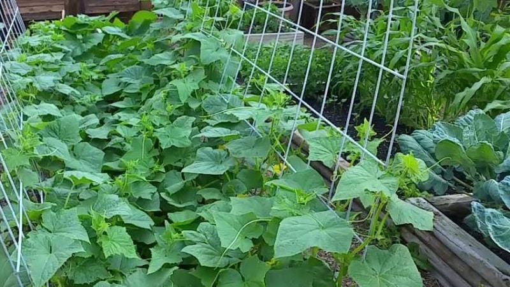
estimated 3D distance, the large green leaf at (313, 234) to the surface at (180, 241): 40 cm.
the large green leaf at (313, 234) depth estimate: 185 cm.
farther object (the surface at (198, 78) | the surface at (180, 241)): The surface at (198, 78).
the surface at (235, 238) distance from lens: 196 cm.
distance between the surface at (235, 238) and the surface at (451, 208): 71 cm.
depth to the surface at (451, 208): 234 cm.
